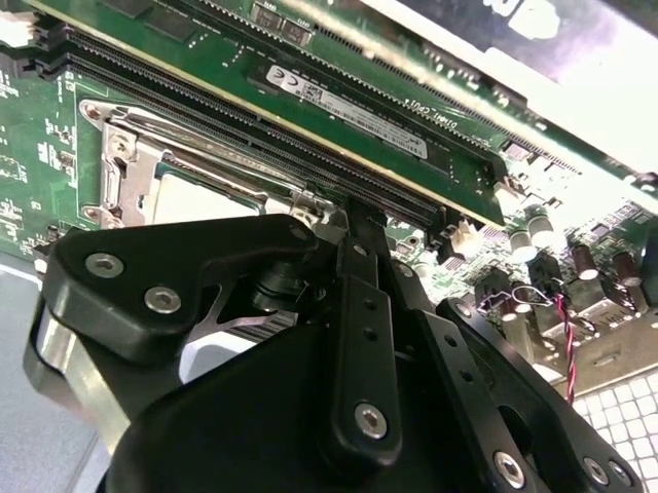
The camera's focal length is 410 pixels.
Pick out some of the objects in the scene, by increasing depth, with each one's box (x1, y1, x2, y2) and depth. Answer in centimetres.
1. black memory slot: [69, 33, 438, 227], 13.0 cm
2. cylindrical capacitor: [527, 215, 555, 249], 14.1 cm
3. cylindrical capacitor: [571, 244, 598, 280], 14.5 cm
4. cylindrical capacitor: [510, 230, 537, 263], 14.7 cm
5. cylindrical capacitor: [613, 252, 642, 287], 14.9 cm
6. cylindrical capacitor: [512, 281, 532, 314], 16.5 cm
7. cylindrical capacitor: [500, 299, 518, 321], 16.9 cm
8. cylindrical capacitor: [413, 263, 434, 281], 17.1 cm

